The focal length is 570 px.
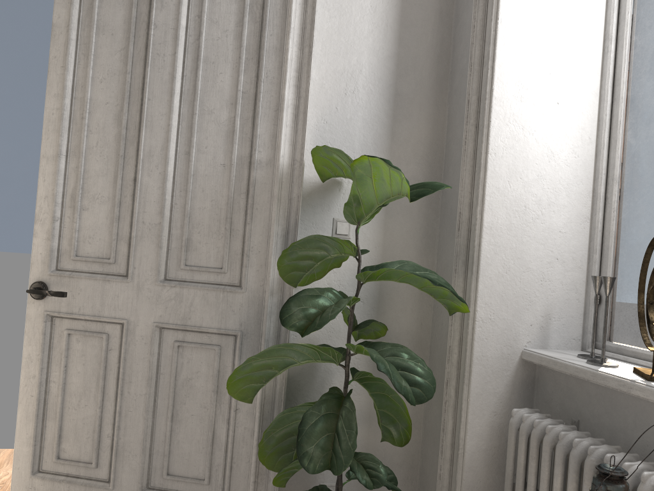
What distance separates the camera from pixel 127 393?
233 cm

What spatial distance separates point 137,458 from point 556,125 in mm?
2114

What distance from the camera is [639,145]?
204 centimetres

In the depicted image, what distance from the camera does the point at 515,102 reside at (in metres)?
2.10

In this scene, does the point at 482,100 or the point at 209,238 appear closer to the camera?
the point at 482,100

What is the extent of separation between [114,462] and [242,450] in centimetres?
55

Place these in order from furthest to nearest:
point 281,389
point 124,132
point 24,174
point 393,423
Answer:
point 24,174
point 124,132
point 281,389
point 393,423

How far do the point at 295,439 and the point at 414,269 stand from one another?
2.52ft

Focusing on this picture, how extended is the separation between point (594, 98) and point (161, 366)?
2.02 meters

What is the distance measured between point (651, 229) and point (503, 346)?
2.12ft

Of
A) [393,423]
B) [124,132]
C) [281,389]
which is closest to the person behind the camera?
[393,423]

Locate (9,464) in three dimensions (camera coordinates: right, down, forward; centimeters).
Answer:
(-168, 113, 300)

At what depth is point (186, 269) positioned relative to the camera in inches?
91.2

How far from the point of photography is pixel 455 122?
2.35 meters

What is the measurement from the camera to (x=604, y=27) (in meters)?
2.19

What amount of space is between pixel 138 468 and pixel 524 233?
1.79 meters

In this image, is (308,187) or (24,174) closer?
(308,187)

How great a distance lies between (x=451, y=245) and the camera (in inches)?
90.3

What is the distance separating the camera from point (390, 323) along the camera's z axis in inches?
93.3

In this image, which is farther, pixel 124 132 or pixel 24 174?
pixel 24 174

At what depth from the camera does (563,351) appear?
2116mm

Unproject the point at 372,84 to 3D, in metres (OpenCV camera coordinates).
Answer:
(0.19, -0.69, 2.35)

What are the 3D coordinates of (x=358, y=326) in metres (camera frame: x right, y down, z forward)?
(0.11, 0.26, 1.97)
